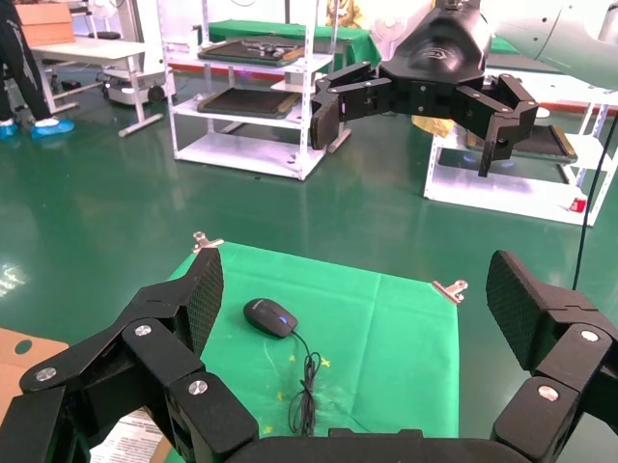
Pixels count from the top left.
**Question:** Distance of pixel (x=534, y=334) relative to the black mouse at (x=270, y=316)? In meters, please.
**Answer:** 0.65 m

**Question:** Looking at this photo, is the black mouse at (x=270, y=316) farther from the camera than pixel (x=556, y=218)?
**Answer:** No

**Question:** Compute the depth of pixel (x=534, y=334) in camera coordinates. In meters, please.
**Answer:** 0.12 m

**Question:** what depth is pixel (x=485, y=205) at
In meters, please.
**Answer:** 2.27 m

